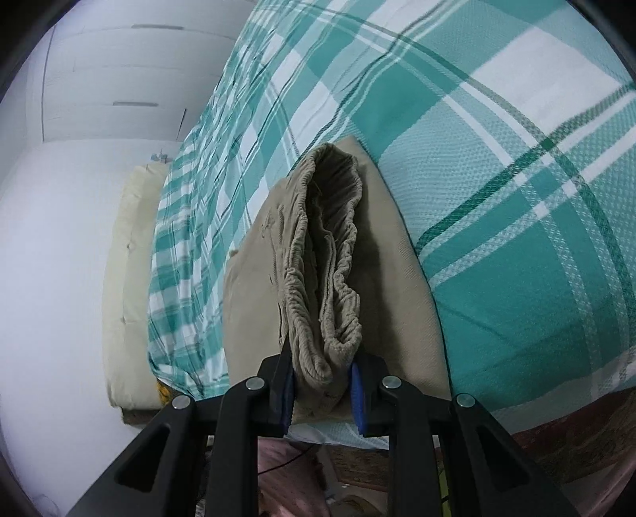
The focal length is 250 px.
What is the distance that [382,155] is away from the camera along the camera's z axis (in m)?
0.16

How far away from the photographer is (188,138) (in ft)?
3.86

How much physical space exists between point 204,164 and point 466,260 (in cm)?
105.2

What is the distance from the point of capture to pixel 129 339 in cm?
87.4

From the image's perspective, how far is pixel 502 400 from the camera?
75mm

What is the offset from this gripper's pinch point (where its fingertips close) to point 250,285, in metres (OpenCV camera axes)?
(-0.071, -0.025, 0.103)

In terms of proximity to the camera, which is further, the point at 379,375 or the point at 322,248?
the point at 322,248

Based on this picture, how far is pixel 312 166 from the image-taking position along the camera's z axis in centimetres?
13.7

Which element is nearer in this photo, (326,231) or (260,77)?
(326,231)

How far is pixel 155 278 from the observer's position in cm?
84.2

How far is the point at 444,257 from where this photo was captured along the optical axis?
10.7 centimetres

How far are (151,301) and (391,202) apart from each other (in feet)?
3.33

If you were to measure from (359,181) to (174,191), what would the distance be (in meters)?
1.23

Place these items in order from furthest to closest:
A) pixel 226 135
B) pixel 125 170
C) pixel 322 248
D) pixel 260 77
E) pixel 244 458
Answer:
1. pixel 125 170
2. pixel 226 135
3. pixel 260 77
4. pixel 322 248
5. pixel 244 458

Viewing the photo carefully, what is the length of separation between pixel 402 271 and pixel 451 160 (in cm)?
6.8

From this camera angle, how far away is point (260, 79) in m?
0.39

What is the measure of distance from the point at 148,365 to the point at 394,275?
120.6 cm

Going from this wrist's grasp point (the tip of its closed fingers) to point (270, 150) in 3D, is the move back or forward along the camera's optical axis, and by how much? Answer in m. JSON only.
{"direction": "forward", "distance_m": 0.204}

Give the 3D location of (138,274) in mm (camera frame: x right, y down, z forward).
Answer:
(-966, 6, 1023)

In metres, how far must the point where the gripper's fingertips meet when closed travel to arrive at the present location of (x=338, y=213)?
0.07

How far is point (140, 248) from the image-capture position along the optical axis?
1091 millimetres

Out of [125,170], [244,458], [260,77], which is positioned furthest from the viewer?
[125,170]

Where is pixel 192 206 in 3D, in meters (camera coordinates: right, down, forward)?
(-0.566, -0.294, 0.936)

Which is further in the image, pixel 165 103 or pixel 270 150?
pixel 165 103

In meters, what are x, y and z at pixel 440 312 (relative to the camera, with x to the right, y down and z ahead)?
(0.055, 0.018, 0.104)

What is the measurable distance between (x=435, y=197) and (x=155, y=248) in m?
1.10

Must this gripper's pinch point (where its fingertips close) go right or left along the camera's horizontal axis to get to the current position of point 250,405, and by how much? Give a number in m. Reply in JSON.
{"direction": "left", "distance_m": 0.024}
